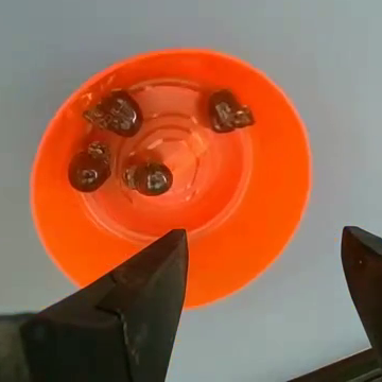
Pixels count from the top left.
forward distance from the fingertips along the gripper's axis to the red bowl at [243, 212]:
8 cm
